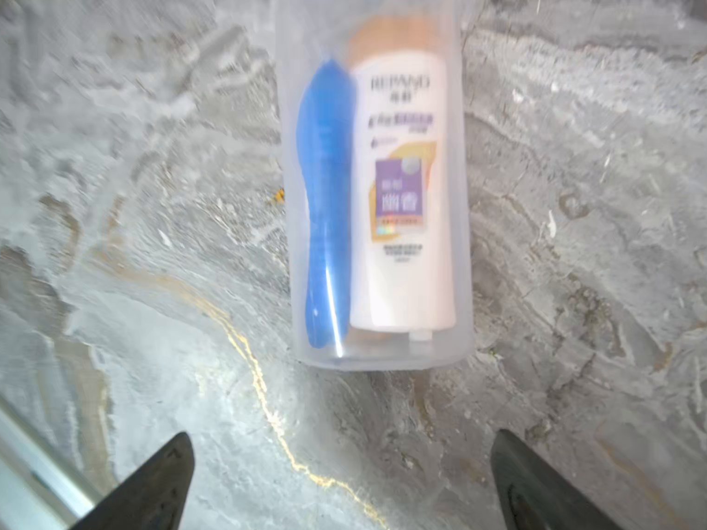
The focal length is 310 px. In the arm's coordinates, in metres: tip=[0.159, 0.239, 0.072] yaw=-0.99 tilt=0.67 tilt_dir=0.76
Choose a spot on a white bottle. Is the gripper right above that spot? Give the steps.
White bottle: pixel (402, 257)
Where the gripper would land: (365, 407)
Gap right in the picture ~ 0.018 m
Gap up in the picture ~ 0.059 m
Picture right, in the arm's axes = (cos(yaw), sin(yaw)) = (cos(-0.99), sin(-0.99)) = (0.549, -0.836)
Picture up, in the arm's axes = (-sin(yaw), cos(yaw)) = (0.836, 0.549)
Move = gap right * picture right + gap up * picture up = 0.018 * (0.549, -0.836) + 0.059 * (0.836, 0.549) = (0.059, 0.017) m
Goal = tip + move = (0.159, 0.239) + (0.059, 0.017) = (0.218, 0.256) m
Distance to move = sqrt(0.059**2 + 0.017**2) = 0.061 m
Lined up (within 0.02 m)? 0.061 >= 0.02, so no
